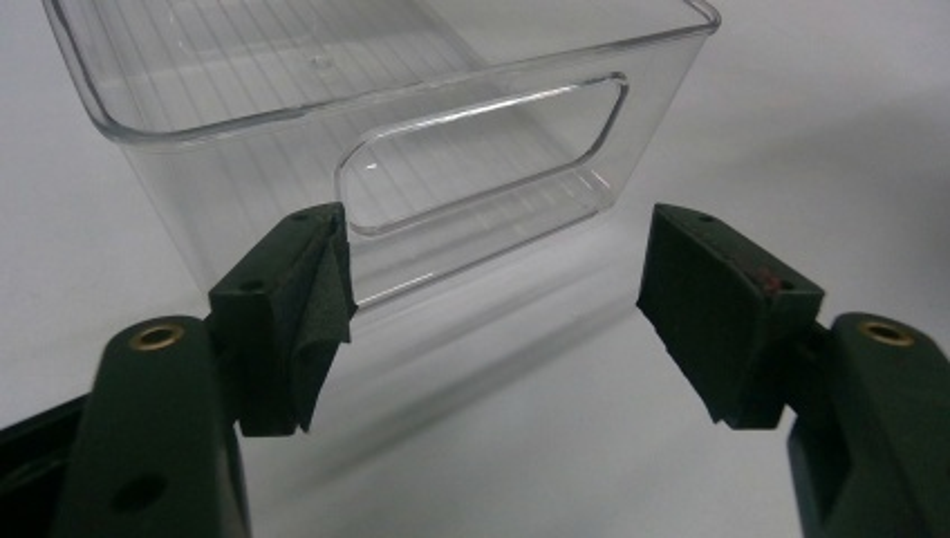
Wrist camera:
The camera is 13.8 cm above the table.
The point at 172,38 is 0.0 cm above the table.
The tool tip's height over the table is 5.5 cm.
